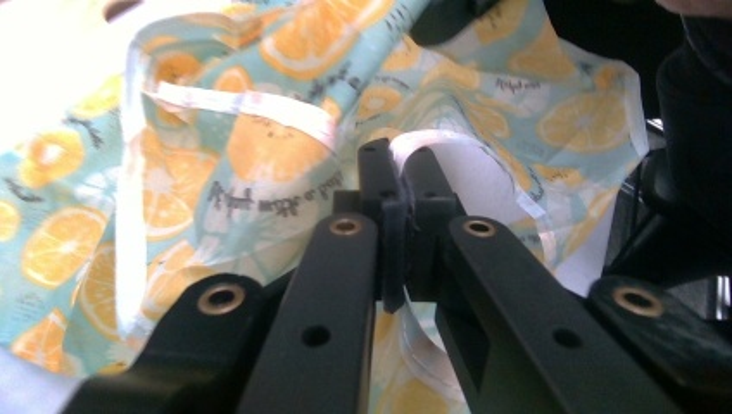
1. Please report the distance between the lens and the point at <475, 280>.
6.4 cm or so.
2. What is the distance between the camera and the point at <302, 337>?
I'd estimate 5.1 cm.
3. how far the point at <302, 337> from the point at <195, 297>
That's roughly 2.2 cm.
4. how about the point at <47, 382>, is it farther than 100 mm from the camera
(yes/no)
Yes.
